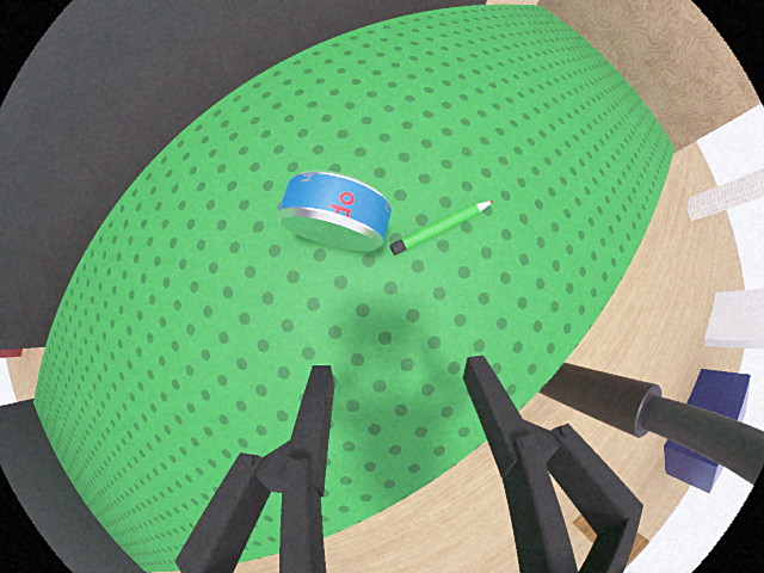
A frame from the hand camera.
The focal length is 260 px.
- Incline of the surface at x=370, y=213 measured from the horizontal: 45°
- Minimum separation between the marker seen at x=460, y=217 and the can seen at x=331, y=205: 17 millimeters
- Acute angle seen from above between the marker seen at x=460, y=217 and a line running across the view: 28°
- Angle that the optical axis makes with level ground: 85°
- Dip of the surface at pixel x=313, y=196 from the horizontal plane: 10°
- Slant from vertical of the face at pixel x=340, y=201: 75°
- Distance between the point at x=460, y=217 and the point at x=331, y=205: 133 millimeters
